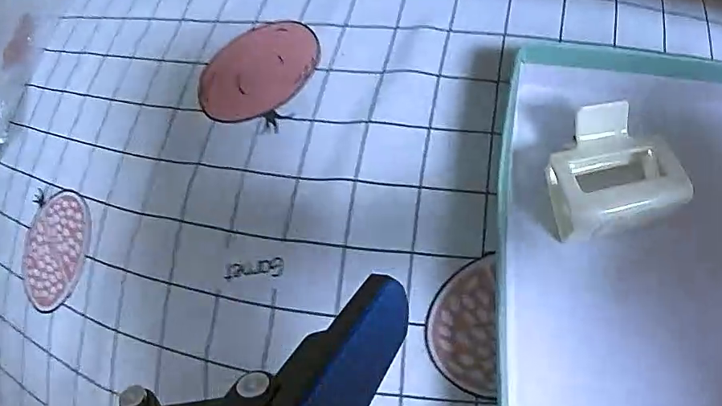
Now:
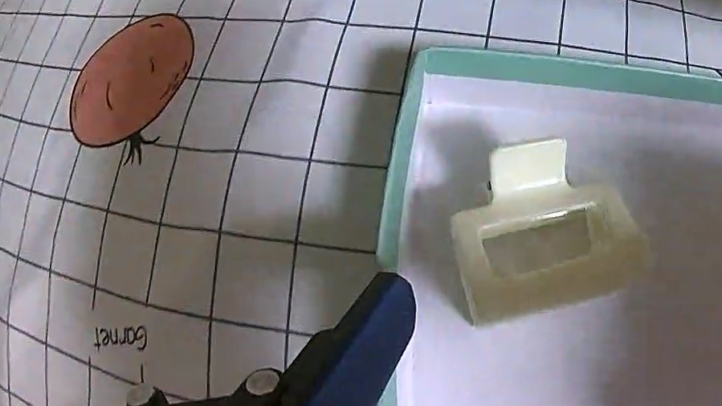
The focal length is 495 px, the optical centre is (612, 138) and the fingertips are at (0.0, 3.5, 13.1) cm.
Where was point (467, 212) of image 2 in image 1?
[561, 153]
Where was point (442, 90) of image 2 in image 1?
[532, 75]
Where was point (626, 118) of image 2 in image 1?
[668, 97]
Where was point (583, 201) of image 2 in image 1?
[641, 147]
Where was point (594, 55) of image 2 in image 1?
[641, 52]
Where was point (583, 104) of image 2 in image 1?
[637, 85]
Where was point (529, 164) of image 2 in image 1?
[602, 119]
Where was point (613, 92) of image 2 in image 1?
[659, 77]
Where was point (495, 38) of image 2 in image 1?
[566, 41]
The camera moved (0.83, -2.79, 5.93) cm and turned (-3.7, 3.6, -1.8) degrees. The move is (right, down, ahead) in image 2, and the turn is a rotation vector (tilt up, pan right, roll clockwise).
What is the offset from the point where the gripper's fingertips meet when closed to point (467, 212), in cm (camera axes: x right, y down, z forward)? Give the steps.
In image 1: (561, 153)
Lens distortion: small
Without the rotation = (561, 153) rotated by (3.7, -3.6, 1.8) degrees = (529, 119)
Shift in y = 119 - 212 = -93 px
Pixels from centre = 119 - 138 = -19 px
Depth = (focal length * move down - pixels from centre * move ahead) / shift = (495 * (-2.79) - (-19) * 5.93) / (-93) = (-1381.05 - (-112.67)) / (-93) = -1268.38 / (-93) = 13.6 cm
Right of the camera ~ -4.2 cm
Down from the camera ~ 2.1 cm
Offset = (right, down, depth) - fingertips = (-4.2, 2.1, 13.6) - (0.0, 3.5, 13.1) = (-4.2, -1.4, 0.5) cm
Would the fingertips close on that exact spot? maybe
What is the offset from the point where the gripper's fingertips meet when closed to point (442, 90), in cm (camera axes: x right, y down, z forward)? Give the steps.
In image 1: (532, 75)
Lens distortion: too large to triangulate
Depth ~ 16.0 cm
Right of the camera ~ -5.8 cm
Down from the camera ~ -1.6 cm
Offset = (right, down, depth) - fingertips = (-5.8, -1.6, 16.0) - (0.0, 3.5, 13.1) = (-5.8, -5.1, 2.9) cm
Would the fingertips close on that exact spot? no
